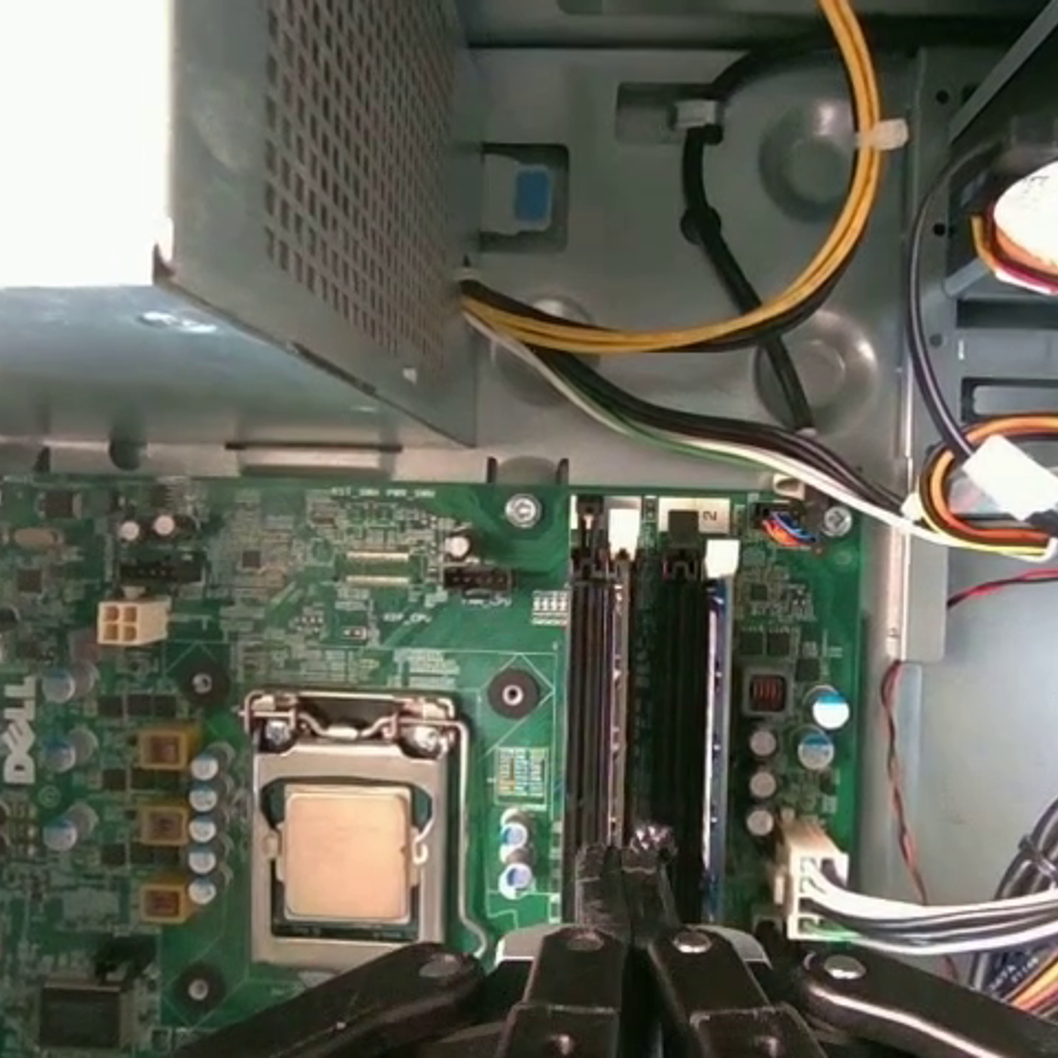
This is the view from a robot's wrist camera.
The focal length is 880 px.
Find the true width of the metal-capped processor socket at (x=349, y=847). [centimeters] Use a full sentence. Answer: A grasp on the metal-capped processor socket at (x=349, y=847) requires a jaw opening of about 3.1 centimeters.
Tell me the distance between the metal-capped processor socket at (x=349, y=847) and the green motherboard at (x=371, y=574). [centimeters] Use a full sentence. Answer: The Euclidean distance from the metal-capped processor socket at (x=349, y=847) to the green motherboard at (x=371, y=574) measures 6.4 centimeters.
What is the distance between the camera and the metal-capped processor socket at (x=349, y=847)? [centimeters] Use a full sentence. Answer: Relative to the camera, the metal-capped processor socket at (x=349, y=847) sits at a depth of 20.2 centimeters.
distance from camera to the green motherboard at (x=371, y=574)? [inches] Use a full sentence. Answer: The estimated depth of the green motherboard at (x=371, y=574) from the camera is 8.2 inches.
